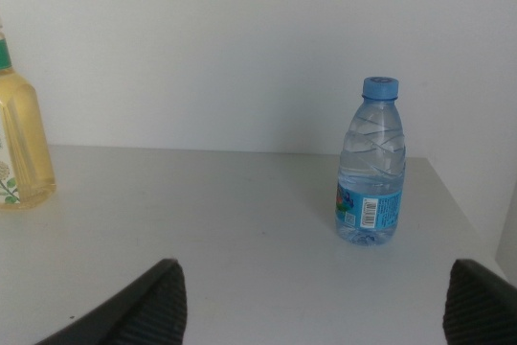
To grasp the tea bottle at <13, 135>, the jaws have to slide left.
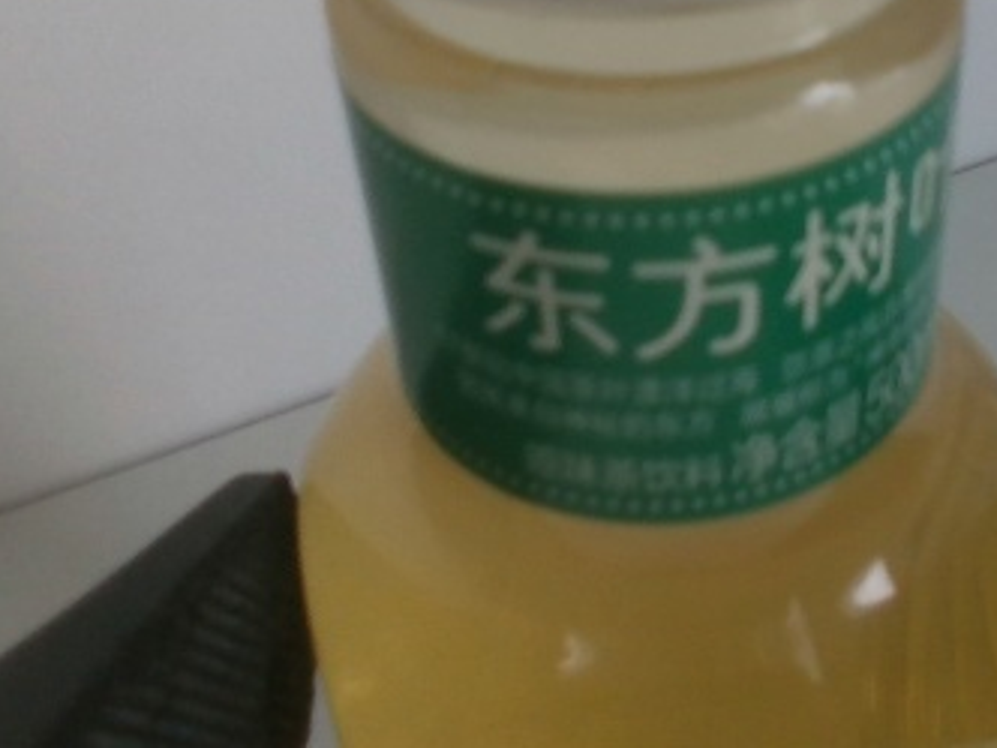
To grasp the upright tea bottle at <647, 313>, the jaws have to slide left.
